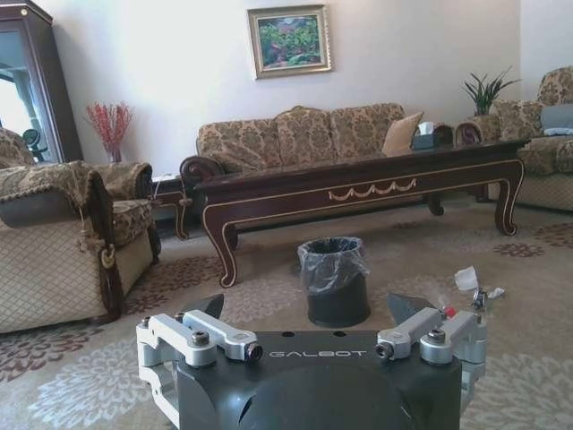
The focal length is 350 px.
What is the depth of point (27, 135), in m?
2.952
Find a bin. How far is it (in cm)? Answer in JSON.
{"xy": [336, 279], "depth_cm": 115.1}
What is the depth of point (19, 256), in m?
1.330
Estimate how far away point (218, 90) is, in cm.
350.4
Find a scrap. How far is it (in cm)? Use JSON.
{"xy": [466, 279], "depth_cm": 135.6}
